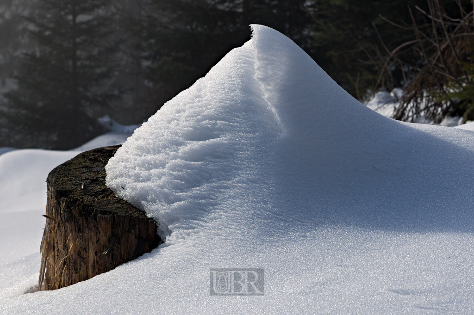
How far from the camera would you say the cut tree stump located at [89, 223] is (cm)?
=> 127 cm, roughly.
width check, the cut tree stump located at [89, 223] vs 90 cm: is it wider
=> no
